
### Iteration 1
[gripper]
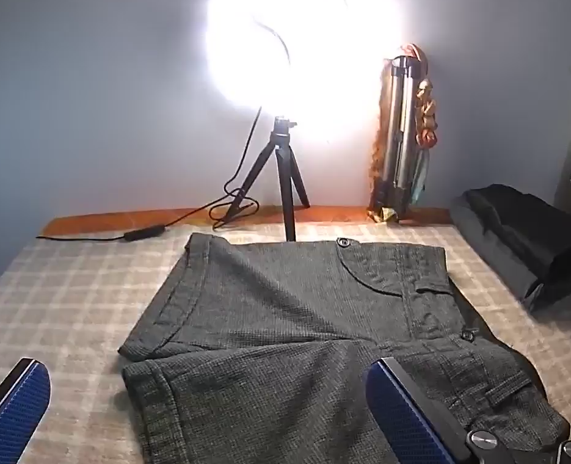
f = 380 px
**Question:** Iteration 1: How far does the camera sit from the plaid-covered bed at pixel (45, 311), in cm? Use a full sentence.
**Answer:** The range from the camera to the plaid-covered bed at pixel (45, 311) is 40.9 cm.

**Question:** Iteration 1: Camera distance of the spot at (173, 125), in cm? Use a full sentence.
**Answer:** The distance from the camera to the spot at (173, 125) is 62.5 cm.


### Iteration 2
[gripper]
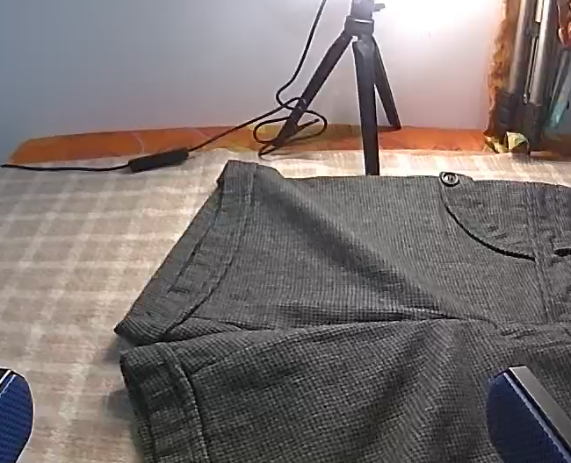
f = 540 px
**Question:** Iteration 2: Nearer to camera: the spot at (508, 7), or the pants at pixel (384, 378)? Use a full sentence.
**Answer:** Weighing the spot at (508, 7) against the pants at pixel (384, 378) for camera distance, the nearer is the pants at pixel (384, 378).

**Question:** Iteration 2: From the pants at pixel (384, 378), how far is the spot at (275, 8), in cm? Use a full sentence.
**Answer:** The 3D distance between the pants at pixel (384, 378) and the spot at (275, 8) comes to 46.7 cm.

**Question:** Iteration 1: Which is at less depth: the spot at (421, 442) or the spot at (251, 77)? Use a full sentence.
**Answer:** When the spot at (421, 442) and the spot at (251, 77) are compared by distance to the camera, the closer is the spot at (421, 442).

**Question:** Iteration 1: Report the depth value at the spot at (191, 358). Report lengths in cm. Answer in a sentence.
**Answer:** The camera's distance to the spot at (191, 358) comes out to 33.1 cm.

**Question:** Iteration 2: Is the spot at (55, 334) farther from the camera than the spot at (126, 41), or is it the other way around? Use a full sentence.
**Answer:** Comparing the spot at (55, 334) with the spot at (126, 41), the object at greater depth is the spot at (126, 41).

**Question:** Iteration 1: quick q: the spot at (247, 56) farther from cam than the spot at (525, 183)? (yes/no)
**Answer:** No.

